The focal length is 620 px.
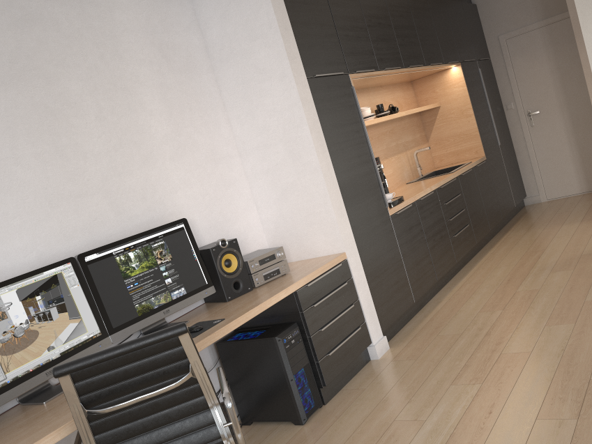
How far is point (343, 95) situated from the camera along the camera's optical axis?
438cm

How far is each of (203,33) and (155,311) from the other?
78.0 inches

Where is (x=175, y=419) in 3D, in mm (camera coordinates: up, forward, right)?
(-729, 2291, -443)

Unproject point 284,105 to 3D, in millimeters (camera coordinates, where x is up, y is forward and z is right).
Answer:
(749, 3985, -71)

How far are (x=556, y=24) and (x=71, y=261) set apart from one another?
6.34m

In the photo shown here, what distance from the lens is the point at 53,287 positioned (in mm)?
2844

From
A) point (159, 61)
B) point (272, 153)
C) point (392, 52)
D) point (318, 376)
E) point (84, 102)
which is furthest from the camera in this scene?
point (392, 52)

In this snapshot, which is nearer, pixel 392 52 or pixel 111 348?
pixel 111 348

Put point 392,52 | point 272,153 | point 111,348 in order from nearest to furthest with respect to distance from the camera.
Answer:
point 111,348
point 272,153
point 392,52

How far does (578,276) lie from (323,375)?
217cm

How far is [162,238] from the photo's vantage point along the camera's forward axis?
11.1ft

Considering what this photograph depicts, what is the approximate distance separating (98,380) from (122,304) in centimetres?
97

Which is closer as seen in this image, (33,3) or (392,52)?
(33,3)

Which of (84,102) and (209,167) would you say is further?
(209,167)

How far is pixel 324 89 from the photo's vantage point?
165 inches

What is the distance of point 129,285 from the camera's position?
10.4 ft

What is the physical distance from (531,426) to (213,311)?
172 centimetres

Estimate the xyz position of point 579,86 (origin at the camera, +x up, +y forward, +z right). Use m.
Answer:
(1.59, 7.15, 3.32)

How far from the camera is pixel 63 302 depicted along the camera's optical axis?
286 centimetres

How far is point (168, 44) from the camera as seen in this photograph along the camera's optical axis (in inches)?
154

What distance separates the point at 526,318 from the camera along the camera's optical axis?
397 cm

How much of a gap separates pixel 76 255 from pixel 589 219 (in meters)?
5.02

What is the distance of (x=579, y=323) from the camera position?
3.63 metres
